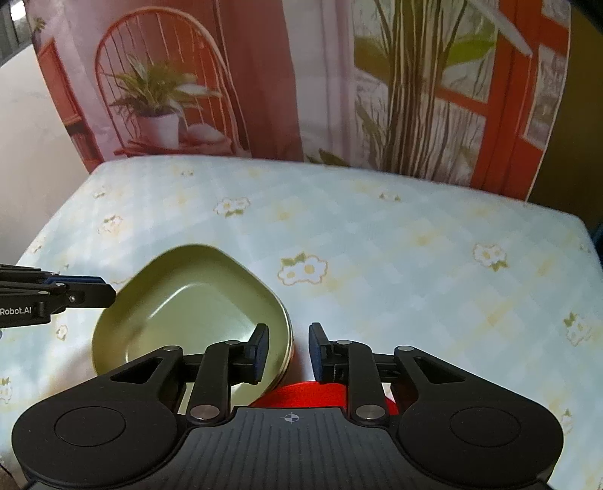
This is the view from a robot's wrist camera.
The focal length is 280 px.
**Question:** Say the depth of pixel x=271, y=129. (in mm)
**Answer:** Somewhere near 455 millimetres.

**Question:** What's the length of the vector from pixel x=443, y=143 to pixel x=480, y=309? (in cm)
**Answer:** Close to 24.7 centimetres.

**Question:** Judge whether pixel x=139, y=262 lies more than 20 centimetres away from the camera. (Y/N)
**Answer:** Y.

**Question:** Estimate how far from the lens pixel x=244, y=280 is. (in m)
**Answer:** Depth: 0.211 metres.

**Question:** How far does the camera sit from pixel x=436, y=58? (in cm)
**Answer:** Maybe 24.6 centimetres.

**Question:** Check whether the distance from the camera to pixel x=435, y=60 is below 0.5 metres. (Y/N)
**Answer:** Y.

